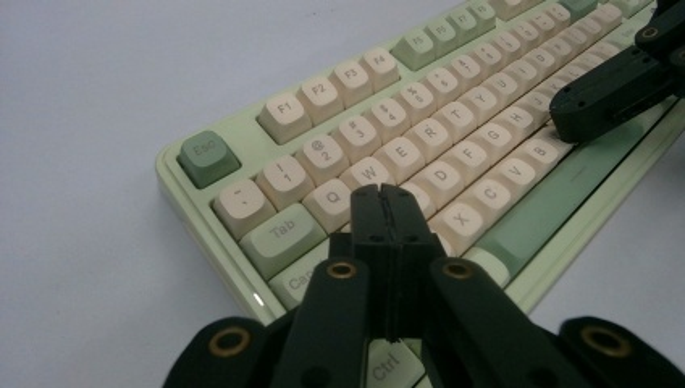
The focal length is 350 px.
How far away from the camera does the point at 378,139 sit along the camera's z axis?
155 millimetres

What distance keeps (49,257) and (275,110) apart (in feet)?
0.38

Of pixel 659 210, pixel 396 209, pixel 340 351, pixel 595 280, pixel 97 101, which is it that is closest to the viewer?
pixel 340 351

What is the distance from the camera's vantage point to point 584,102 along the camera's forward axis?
0.500 feet

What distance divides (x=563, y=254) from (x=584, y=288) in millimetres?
30

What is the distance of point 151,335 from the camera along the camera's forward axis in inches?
5.23

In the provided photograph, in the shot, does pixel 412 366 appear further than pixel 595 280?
No

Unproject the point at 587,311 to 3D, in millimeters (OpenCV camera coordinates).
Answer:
(104, 50, 147)

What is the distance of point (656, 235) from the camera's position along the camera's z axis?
170 millimetres

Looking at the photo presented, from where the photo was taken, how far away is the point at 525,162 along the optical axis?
155mm

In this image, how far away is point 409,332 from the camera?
78 millimetres

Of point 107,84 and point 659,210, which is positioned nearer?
point 659,210

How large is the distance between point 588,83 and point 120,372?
0.23 meters

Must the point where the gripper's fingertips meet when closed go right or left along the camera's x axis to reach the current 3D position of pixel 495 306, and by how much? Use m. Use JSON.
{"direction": "right", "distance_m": 0.016}

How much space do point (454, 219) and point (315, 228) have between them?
0.05 m

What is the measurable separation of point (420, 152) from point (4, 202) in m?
0.19

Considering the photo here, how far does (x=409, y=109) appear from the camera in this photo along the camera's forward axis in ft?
0.54

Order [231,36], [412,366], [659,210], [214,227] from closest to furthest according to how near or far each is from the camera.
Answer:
[412,366] → [214,227] → [659,210] → [231,36]

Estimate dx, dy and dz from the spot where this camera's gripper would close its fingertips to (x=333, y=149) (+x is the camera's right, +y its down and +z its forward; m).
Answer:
(-0.013, -0.026, 0.031)

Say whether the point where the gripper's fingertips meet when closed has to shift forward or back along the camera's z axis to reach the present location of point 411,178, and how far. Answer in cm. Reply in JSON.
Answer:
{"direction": "forward", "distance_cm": 3.5}

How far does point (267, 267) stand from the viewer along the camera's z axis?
121 millimetres

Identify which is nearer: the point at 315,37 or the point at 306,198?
the point at 306,198

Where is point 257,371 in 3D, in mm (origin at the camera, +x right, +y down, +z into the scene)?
(-13, 27, 54)

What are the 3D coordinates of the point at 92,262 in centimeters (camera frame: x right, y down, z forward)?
(-10.6, 2.9, 14.8)

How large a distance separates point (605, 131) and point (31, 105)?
29.5 centimetres

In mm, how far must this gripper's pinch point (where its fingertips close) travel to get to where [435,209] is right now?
39

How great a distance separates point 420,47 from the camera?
183 mm
